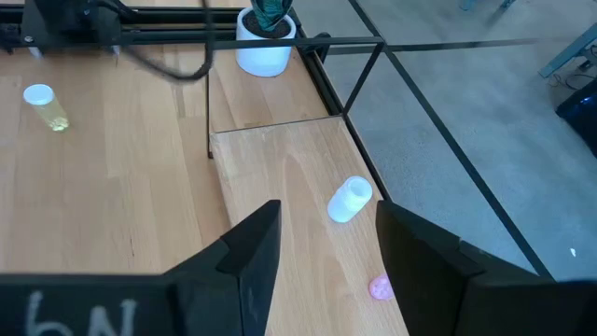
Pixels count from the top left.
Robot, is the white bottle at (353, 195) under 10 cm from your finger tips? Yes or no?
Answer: no
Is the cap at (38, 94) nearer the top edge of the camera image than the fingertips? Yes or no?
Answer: yes
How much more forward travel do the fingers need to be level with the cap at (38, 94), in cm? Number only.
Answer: 25.4
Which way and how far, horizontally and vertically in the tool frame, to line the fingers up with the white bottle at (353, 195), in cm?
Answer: 4.9 right, 8.6 down
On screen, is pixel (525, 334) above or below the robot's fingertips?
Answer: below
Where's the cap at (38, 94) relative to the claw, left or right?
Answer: left
